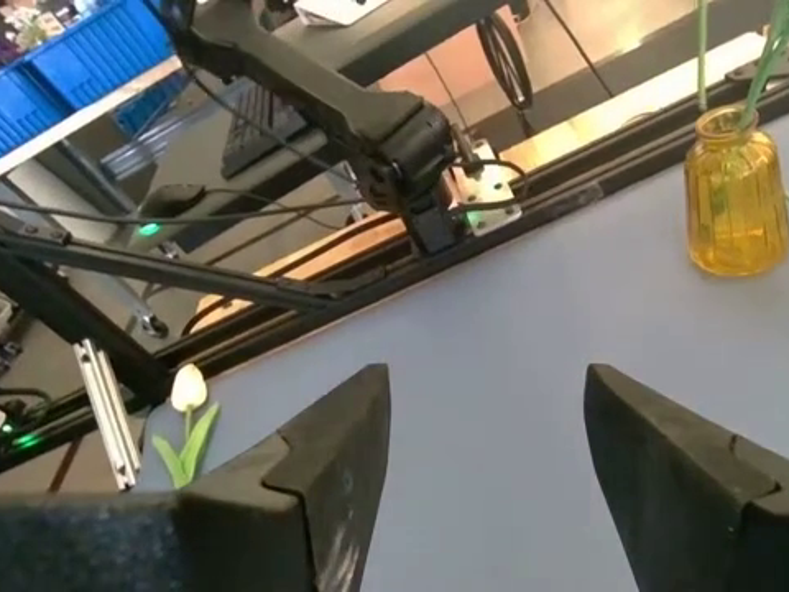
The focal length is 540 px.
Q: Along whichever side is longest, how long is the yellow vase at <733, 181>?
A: 115 mm
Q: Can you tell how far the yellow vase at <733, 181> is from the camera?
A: 338 mm
